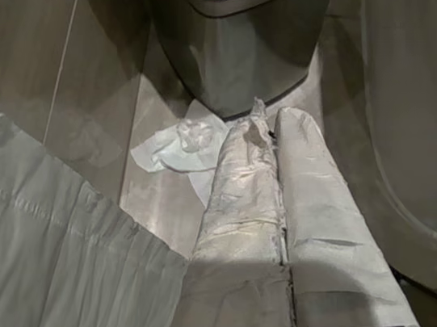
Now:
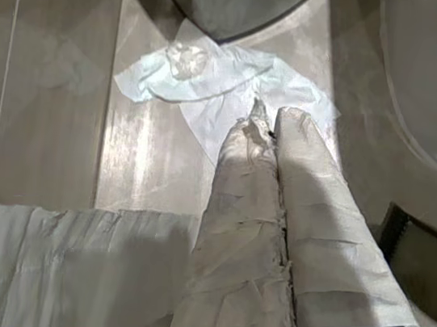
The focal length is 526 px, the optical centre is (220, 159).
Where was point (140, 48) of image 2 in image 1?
[154, 126]
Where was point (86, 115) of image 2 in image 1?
[106, 181]
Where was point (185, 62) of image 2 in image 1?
[194, 136]
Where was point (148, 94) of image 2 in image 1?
[160, 165]
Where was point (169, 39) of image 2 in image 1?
[179, 117]
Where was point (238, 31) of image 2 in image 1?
[241, 110]
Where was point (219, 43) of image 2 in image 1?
[224, 120]
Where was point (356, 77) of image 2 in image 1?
[347, 149]
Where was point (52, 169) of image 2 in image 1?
hidden
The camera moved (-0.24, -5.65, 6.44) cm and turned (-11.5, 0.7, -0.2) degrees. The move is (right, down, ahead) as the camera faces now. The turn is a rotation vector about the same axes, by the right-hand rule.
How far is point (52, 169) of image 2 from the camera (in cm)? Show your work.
Same point in image 1: hidden, so can't triangulate
Estimated depth ~ 52.1 cm
